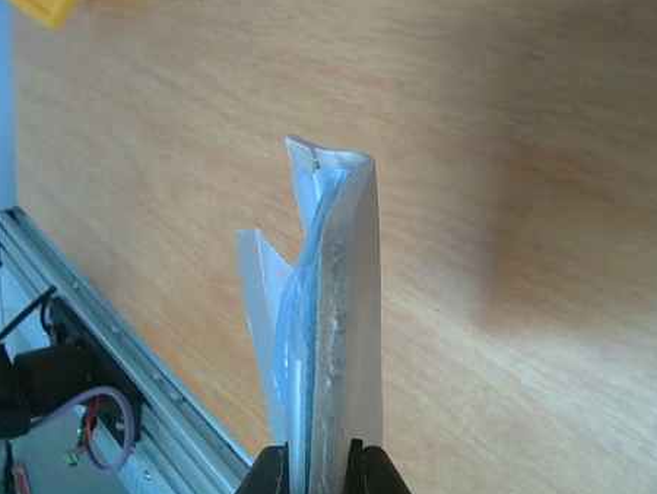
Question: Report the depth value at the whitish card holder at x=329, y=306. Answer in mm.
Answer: about 90mm

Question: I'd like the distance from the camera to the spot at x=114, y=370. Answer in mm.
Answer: about 514mm

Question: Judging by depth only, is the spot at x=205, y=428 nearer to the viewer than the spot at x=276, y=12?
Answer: no

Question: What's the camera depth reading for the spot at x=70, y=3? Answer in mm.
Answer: about 432mm

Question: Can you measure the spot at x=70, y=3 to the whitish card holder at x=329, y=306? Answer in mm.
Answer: about 437mm

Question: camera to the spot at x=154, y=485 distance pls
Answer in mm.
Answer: about 494mm

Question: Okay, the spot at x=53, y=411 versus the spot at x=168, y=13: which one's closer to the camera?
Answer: the spot at x=168, y=13

